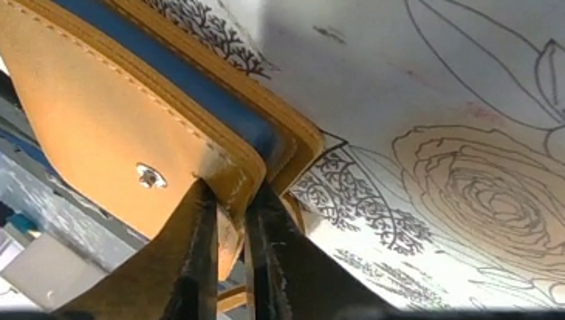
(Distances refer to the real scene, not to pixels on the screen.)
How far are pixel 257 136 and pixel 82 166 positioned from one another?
0.080 meters

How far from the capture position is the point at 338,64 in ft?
0.329

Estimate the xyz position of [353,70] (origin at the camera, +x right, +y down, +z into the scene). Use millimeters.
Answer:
(10, -13, 99)

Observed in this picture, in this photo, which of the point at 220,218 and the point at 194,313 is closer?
the point at 194,313

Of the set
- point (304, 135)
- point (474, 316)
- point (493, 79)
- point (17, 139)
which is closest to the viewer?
point (474, 316)

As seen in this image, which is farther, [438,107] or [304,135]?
[304,135]

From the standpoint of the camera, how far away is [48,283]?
0.631 metres

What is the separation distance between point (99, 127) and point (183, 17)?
42mm

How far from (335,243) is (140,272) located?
0.085 meters

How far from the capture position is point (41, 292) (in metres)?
0.627

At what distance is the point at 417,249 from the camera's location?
141 mm

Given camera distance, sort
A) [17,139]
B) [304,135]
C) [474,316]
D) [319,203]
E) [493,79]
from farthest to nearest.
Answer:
[17,139]
[319,203]
[304,135]
[493,79]
[474,316]

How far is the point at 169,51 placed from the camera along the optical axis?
12.0cm

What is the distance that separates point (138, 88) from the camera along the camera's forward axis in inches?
4.63

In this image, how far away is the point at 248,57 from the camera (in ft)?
0.379

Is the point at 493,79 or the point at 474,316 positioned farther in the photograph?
the point at 493,79

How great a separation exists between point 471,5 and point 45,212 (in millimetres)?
510

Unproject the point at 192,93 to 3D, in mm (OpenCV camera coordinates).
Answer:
(-16, -12, 119)

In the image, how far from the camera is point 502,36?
7.6cm

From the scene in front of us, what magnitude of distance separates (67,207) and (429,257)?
0.335 metres

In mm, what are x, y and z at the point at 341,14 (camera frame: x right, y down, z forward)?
(8, -20, 90)

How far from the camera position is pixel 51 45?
0.124 meters
